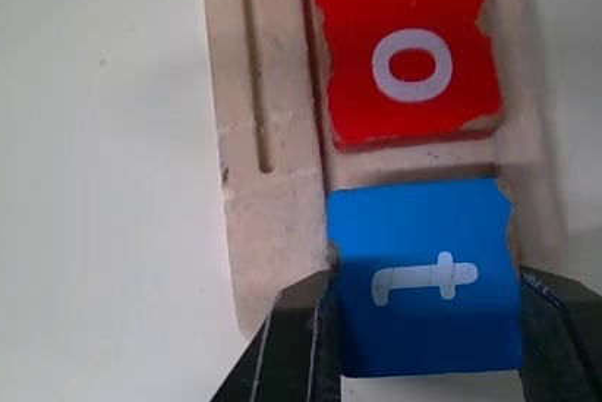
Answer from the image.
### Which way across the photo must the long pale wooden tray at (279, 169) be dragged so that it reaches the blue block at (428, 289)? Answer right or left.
right

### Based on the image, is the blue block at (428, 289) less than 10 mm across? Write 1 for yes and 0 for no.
0

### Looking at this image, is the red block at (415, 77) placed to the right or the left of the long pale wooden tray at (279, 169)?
right

